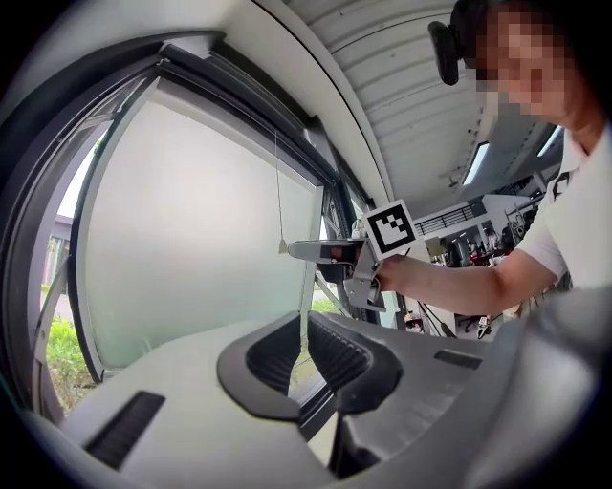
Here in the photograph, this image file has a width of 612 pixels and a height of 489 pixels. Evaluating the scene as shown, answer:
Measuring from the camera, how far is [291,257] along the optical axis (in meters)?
0.620

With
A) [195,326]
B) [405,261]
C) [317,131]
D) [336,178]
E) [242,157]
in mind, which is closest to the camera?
[405,261]

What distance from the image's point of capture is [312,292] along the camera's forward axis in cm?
66.9

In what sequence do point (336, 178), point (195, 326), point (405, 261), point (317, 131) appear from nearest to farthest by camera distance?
point (405, 261)
point (195, 326)
point (336, 178)
point (317, 131)

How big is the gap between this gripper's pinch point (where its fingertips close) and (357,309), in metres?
0.525

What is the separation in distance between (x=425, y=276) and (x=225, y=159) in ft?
1.841

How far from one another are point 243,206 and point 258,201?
65 mm

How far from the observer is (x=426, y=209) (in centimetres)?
336.5

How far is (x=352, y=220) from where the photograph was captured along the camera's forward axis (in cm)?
65.0

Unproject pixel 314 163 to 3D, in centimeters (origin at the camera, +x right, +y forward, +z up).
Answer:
(4.3, 56.8, 33.7)

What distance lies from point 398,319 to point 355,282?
2.149 m

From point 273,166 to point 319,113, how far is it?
2.928 feet

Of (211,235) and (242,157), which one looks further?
(242,157)

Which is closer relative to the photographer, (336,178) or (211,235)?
(211,235)

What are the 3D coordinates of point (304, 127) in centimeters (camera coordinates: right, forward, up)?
(0.4, 98.0, 93.1)

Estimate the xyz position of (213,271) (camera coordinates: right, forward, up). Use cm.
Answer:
(-25.9, 37.1, -8.4)

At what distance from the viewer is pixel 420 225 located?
384.3cm

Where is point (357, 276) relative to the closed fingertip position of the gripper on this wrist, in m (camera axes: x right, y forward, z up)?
(0.063, 0.075, 0.008)

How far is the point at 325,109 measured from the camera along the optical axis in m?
0.902

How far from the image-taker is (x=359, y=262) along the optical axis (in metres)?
0.179

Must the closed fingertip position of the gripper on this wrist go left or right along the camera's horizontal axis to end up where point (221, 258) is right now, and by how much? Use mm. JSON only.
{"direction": "left", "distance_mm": 252}

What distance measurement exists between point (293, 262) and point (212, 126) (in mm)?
587

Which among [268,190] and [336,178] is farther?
[336,178]

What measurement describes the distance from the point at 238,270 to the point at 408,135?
233.2 cm

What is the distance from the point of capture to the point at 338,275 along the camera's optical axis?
23.9 centimetres

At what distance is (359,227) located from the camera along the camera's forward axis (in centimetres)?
22.9

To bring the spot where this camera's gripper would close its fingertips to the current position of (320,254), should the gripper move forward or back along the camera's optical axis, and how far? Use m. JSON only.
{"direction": "forward", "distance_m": 0.104}
